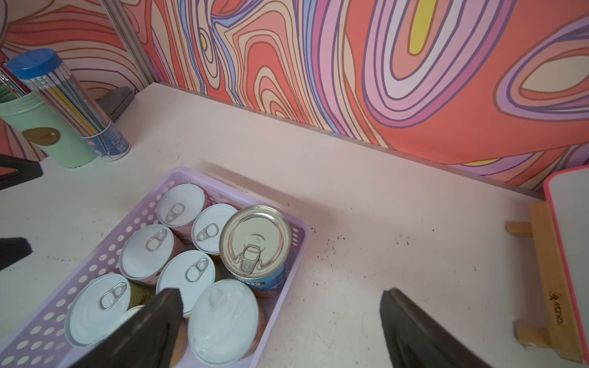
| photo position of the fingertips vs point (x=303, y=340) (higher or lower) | Higher. |
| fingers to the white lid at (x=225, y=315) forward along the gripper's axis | 7.9 centimetres. |
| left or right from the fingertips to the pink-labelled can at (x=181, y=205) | Left. |
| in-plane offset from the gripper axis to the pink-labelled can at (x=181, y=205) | Left: 17.2 centimetres, down: 9.2 centimetres. |
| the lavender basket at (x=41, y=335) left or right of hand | Left. |
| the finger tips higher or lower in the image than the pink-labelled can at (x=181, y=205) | Lower. |
